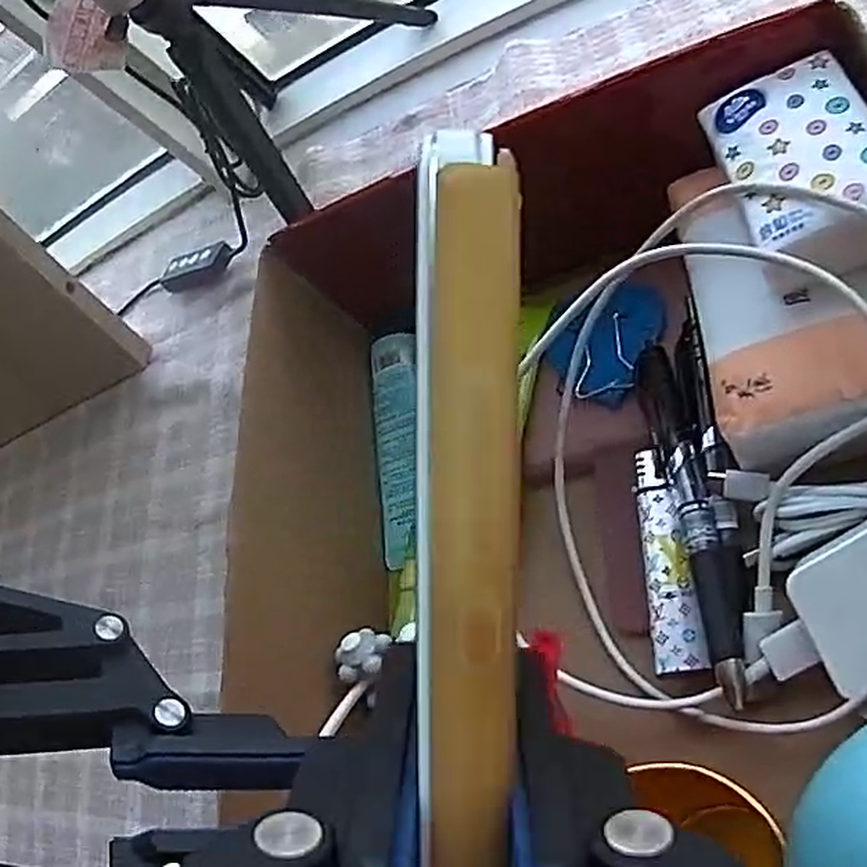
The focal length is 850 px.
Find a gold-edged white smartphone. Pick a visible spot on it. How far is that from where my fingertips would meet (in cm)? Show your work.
Where the fingertips would meet: at (469, 677), depth ~ 12.9 cm
Gold-edged white smartphone: at (464, 604), depth ~ 8.6 cm
Ahead = object depth - fingertip depth = 8.6 - 12.9 = -4.3 cm
Right of the fingertips ~ -0.1 cm
Down from the fingertips ~ -2.0 cm
Straight-line distance = sqrt(ahead**2 + right**2 + down**2) = sqrt((-4.3)**2 + (-0.1)**2 + (-2.0)**2) = 4.7 cm
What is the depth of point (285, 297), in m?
0.350
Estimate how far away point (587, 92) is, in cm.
28.0
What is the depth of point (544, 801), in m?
0.084
